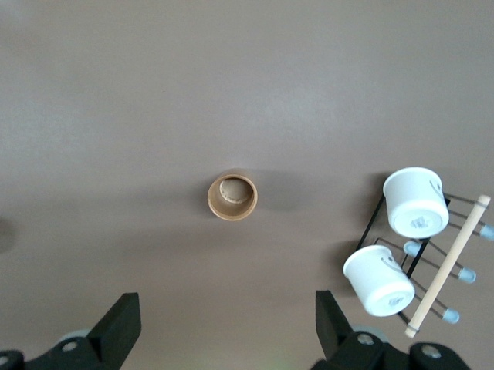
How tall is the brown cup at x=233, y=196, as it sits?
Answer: around 10.4cm
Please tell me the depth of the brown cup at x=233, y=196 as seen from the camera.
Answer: around 59.5cm
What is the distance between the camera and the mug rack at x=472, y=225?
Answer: around 44.9cm
